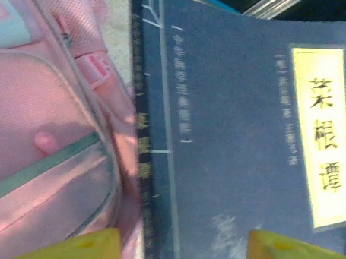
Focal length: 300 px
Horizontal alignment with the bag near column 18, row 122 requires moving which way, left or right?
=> From what I can see, left.
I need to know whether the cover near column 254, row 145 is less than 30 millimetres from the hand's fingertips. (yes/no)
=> no
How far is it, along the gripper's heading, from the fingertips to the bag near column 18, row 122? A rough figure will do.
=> 0.12 metres along the approach axis.
